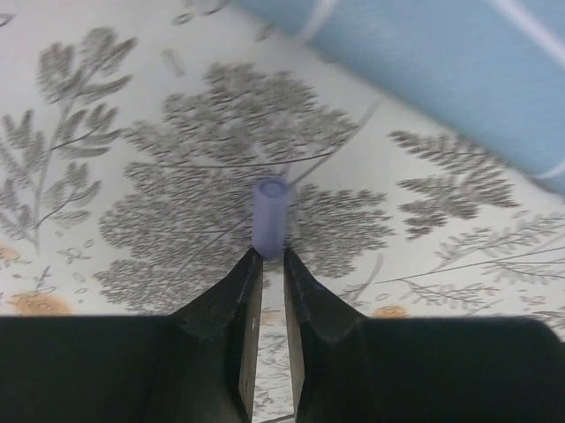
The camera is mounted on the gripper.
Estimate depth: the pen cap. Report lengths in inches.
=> 5.0
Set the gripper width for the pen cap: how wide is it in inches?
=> 0.5
